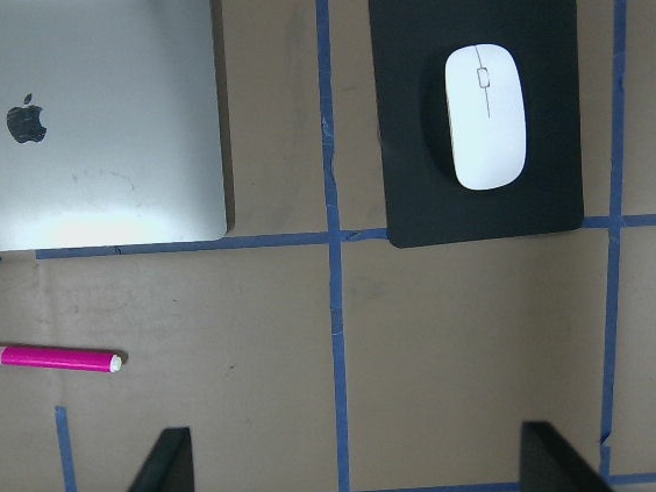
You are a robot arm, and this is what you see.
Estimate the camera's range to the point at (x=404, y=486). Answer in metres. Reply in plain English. In camera coordinates, the point at (x=404, y=486) has a depth of 0.497 metres.
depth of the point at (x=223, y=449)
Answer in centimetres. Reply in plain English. From the viewpoint of this photo, the point at (x=223, y=449) is 48.4 centimetres away.
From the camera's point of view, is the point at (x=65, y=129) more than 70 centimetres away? nope
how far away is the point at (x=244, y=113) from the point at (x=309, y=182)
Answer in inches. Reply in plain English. The straight-line distance between the point at (x=309, y=182) and the point at (x=244, y=113) is 3.0 inches.
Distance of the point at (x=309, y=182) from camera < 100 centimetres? yep
